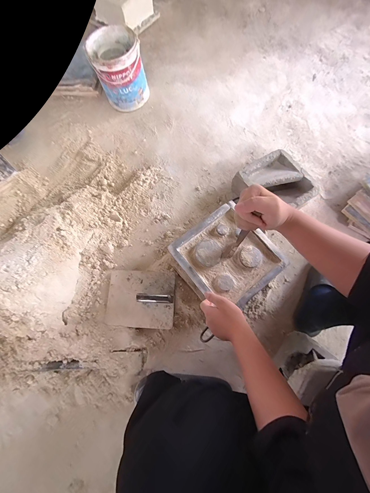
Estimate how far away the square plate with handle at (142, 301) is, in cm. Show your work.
Edge pixels: (106, 300), (174, 300)
True size: about 19.8 cm
Size in pixels = 174 - 106 = 68 px
Focal length: about 210 px
Depth = focal length * true size / size in pixels = 210 * 19.8 / 68 = 61.1 cm
